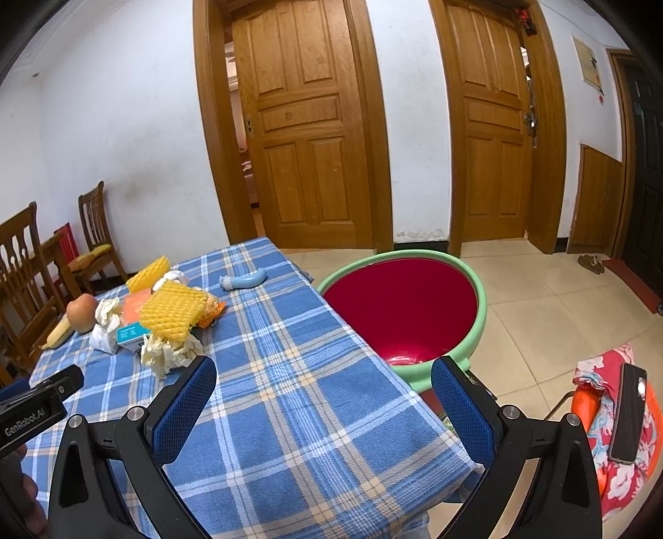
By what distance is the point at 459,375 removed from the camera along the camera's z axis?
8.8 cm

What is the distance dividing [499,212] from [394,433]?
196.1 cm

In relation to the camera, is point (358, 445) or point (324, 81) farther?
point (324, 81)

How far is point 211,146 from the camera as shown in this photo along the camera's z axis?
1.18 m

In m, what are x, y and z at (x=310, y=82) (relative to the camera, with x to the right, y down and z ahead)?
(-0.092, -1.219, 1.200)

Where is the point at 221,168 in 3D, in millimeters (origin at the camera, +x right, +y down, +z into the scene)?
(-587, -646, 1254)

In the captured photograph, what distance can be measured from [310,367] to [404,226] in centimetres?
132.3

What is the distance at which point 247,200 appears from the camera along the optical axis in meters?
1.56

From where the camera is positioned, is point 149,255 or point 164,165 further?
point 149,255

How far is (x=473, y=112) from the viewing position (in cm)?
116.0

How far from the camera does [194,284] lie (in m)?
0.40

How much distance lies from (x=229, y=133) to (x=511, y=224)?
6.845 ft

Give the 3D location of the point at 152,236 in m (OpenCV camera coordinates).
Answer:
(-1.227, -0.338, 1.490)

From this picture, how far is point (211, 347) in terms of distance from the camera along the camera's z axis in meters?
0.26

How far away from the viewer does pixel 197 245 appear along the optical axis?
1533 millimetres

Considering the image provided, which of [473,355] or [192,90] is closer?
[473,355]

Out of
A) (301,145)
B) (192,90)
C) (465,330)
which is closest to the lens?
(465,330)

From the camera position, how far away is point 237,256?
478mm

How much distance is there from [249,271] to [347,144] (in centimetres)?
128.1

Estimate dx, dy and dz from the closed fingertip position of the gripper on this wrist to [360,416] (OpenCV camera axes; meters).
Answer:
(0.026, 0.065, 0.048)

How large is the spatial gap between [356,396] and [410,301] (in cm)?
30.0

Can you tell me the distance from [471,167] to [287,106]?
1.25 metres

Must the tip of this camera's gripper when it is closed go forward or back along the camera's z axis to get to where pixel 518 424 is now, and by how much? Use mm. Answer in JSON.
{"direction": "back", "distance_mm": 76}

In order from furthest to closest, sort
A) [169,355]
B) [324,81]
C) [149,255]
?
[149,255] > [324,81] > [169,355]

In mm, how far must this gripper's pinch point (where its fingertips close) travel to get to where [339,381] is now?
94

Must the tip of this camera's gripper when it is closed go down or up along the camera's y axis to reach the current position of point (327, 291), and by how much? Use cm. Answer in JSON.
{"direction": "up", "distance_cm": 2.5}

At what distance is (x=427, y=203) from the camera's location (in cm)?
131.6
